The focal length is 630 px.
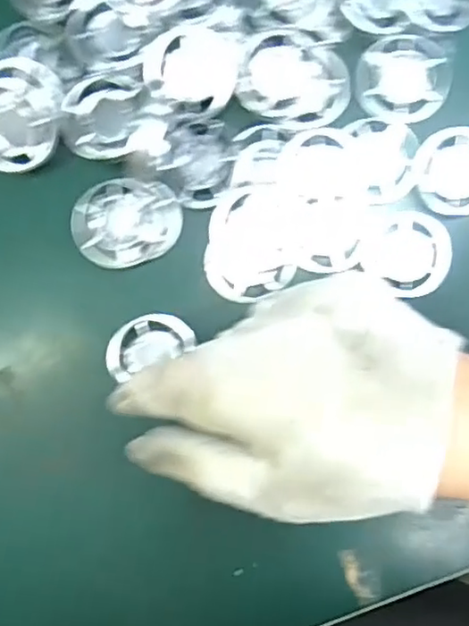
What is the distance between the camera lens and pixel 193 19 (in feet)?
0.986

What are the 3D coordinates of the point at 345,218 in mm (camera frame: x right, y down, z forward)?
(53, -45, 300)

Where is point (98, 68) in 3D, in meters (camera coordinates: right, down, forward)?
(-0.063, -0.113, 0.307)

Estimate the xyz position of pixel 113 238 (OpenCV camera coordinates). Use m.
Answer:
(-0.056, -0.035, 0.302)

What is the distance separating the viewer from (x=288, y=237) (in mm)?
301

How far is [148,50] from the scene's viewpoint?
0.304m

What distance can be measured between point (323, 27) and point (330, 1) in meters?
0.011

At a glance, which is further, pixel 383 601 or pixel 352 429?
pixel 383 601

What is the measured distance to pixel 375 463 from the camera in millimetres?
212

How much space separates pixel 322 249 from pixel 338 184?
0.031m

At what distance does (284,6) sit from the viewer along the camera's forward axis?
0.967 ft

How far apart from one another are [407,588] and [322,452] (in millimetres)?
148

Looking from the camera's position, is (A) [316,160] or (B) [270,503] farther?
(A) [316,160]

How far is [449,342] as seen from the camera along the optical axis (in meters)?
0.240

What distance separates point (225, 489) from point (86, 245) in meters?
0.136

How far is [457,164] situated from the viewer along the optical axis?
29.8cm

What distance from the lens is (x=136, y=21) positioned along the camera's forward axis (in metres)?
0.302

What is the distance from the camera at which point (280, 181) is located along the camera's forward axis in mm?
298

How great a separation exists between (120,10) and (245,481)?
22.0 cm

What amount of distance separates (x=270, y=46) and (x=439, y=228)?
114mm
